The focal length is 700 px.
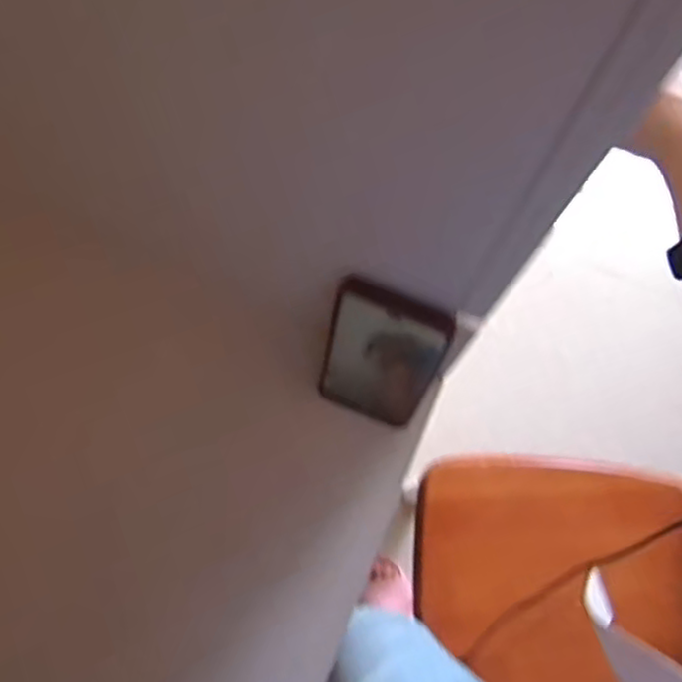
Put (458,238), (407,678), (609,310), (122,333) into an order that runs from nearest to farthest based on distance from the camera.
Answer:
1. (458,238)
2. (407,678)
3. (122,333)
4. (609,310)

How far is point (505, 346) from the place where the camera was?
52.61 inches

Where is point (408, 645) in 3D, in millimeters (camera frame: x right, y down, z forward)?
(68, 306, 704)

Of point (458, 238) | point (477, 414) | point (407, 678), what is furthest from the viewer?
point (477, 414)

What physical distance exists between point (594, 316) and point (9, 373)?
3.121 feet

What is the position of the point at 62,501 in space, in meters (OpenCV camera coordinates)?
(-0.289, 0.166, 0.728)

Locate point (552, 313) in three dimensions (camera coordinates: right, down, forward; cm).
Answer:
(38.7, -5.0, 128.1)

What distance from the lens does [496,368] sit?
1.351m

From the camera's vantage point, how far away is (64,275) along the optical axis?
769 mm

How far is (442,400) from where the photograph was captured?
1392 millimetres

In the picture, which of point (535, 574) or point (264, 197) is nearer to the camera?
point (264, 197)

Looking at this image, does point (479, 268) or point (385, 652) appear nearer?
point (479, 268)

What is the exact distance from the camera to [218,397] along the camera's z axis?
2.830ft

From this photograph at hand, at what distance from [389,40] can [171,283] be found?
45.1 centimetres

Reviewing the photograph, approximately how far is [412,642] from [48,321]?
510mm

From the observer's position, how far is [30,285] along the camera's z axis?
743 millimetres

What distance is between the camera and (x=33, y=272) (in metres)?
0.746

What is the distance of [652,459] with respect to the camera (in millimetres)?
1249

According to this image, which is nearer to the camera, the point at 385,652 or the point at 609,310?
the point at 385,652

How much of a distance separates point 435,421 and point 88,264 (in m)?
0.805

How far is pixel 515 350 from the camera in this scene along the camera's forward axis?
1.331 metres

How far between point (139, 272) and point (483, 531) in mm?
529

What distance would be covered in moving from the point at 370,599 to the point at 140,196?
2.574 ft
